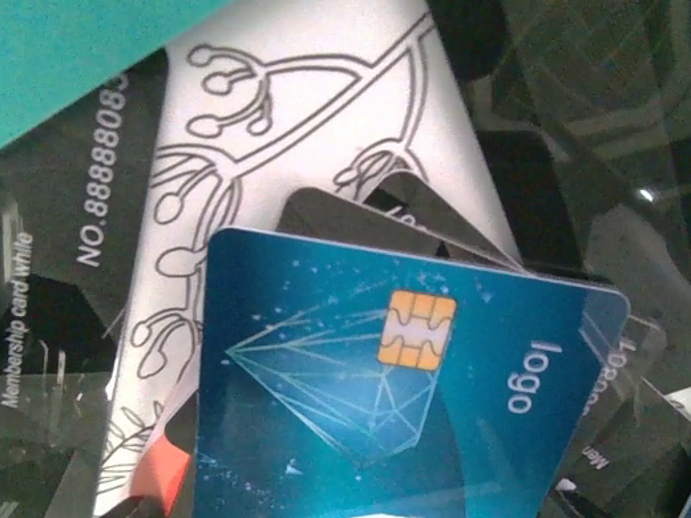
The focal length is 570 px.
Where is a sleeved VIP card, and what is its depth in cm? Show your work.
Location: (400, 365)
Edge pixels: (198, 430), (561, 455)
Size in the image = √((561 − 198)² + (455 − 430)²) = 364 px
True size ≈ 5.2 cm
Distance = focal length × true size ÷ size in the image = 570 × 5.2 ÷ 364 = 8.1 cm
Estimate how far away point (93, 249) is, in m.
0.07
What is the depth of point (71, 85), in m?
0.06
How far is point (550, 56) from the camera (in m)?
0.06
